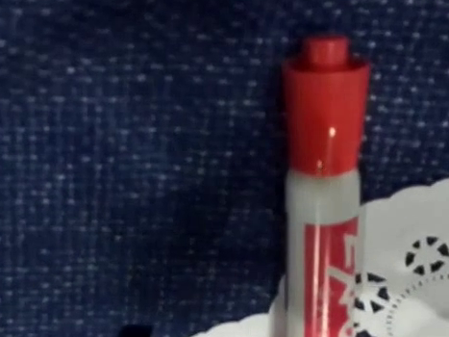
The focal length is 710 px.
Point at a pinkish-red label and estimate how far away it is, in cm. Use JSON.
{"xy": [330, 238], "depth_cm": 15.4}
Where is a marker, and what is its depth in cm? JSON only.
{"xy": [325, 74], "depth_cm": 13.8}
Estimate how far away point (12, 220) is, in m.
0.164
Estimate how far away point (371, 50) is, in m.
0.146
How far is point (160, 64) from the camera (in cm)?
14.6
